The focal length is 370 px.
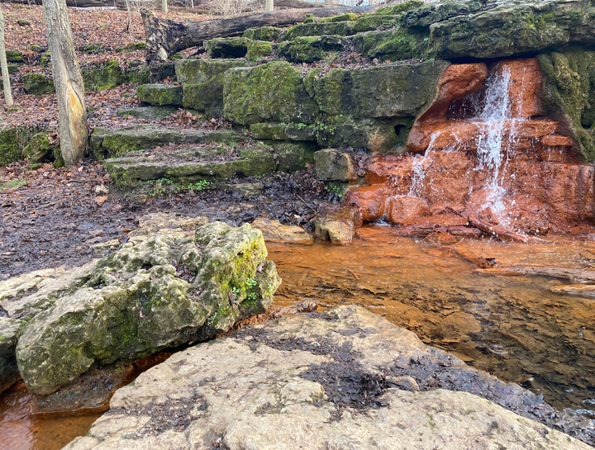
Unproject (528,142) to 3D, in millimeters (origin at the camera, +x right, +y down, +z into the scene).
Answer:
(4574, -1637, 7344)

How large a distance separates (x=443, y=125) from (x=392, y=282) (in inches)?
184

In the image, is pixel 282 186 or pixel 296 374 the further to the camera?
pixel 282 186

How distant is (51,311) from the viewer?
10.1ft

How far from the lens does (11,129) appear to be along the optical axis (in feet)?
33.2

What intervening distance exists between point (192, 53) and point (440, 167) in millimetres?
9987

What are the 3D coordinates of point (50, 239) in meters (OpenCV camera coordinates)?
(-4.00, 0.23, 6.02)

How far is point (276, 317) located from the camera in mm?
4109

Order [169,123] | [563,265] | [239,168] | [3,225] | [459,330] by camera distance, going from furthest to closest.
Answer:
[169,123] → [239,168] → [3,225] → [563,265] → [459,330]

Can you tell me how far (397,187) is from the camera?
777 cm

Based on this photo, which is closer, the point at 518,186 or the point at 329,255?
the point at 329,255

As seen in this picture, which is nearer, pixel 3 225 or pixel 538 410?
pixel 538 410

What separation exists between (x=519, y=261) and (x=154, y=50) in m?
12.4

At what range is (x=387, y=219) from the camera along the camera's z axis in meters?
7.61

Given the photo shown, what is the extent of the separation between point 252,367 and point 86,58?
51.1ft

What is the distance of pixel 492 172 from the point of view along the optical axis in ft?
25.2

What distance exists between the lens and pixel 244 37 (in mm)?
11781

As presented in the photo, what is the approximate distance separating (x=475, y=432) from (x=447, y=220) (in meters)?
5.47

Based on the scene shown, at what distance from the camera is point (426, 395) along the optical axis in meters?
2.69

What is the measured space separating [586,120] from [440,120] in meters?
2.74

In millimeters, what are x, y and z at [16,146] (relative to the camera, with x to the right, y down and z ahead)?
(-7690, -2152, 10164)

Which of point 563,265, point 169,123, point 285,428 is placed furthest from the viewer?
point 169,123

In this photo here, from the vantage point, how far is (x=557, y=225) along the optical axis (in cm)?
706
